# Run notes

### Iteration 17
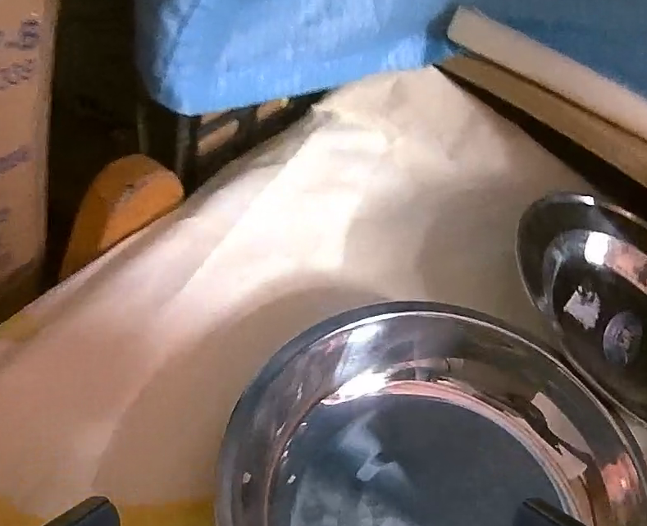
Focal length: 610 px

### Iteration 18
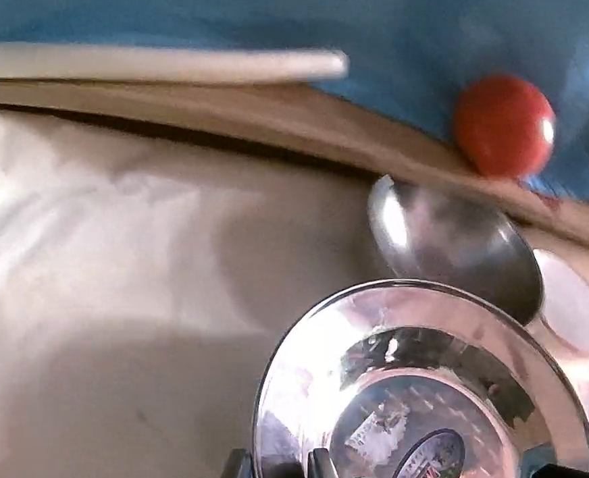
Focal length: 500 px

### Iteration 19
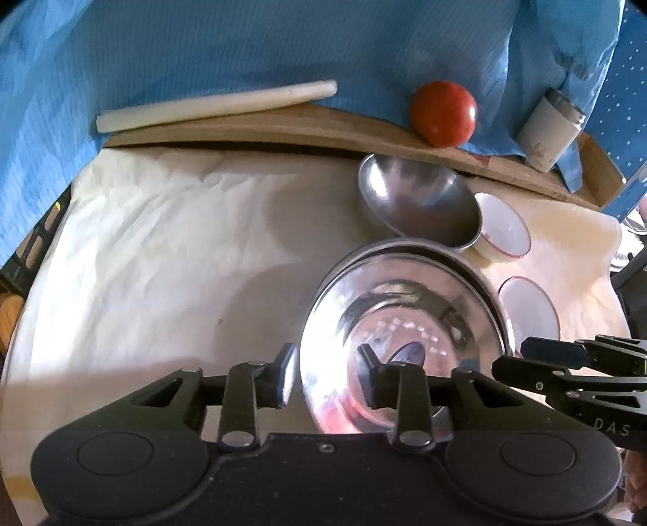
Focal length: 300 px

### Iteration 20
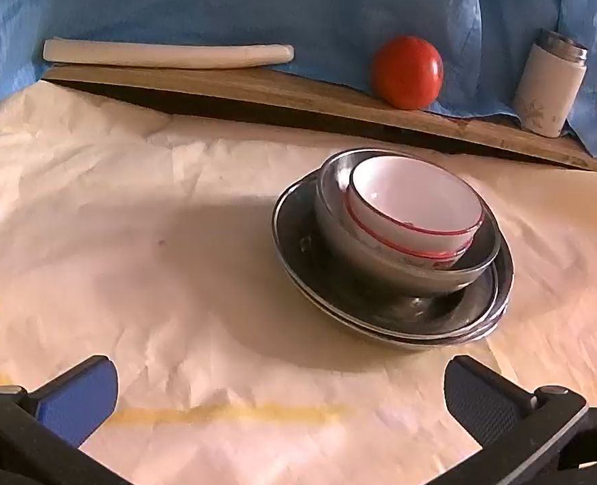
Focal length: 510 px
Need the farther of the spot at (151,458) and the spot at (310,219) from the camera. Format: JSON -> {"result": "spot at (310,219)"}
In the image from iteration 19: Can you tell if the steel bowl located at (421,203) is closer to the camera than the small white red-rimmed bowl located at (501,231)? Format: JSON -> {"result": true}
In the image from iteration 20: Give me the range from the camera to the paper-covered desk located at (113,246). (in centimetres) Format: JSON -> {"result_cm": 30.5}
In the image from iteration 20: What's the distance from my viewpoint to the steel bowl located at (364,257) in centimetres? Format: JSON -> {"result_cm": 27.2}
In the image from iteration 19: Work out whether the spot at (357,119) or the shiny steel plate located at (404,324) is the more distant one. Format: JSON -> {"result": "spot at (357,119)"}
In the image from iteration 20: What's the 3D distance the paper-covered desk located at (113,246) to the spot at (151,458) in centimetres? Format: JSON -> {"result_cm": 15.1}
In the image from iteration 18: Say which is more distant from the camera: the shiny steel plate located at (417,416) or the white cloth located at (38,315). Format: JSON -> {"result": "white cloth"}
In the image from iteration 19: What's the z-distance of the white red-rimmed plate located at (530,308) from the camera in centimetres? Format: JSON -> {"result_cm": 25.4}
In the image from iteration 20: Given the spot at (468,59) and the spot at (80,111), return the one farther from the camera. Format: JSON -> {"result": "spot at (468,59)"}
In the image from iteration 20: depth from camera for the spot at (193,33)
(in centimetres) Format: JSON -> {"result_cm": 43.1}
